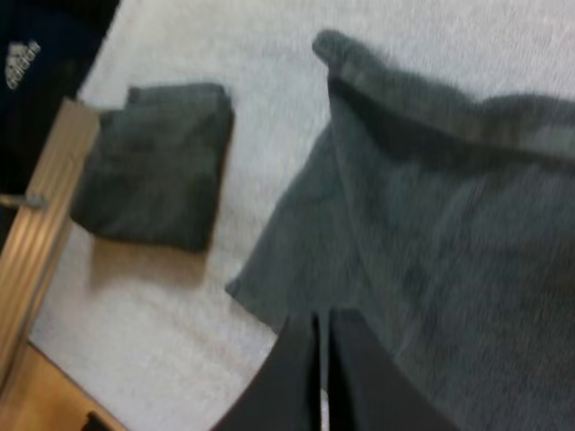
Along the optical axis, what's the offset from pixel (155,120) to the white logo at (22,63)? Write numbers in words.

twenty-three centimetres

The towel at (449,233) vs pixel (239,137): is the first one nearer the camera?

yes

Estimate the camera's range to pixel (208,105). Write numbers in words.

forty-seven centimetres

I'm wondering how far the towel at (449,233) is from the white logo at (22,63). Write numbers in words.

sixty-three centimetres

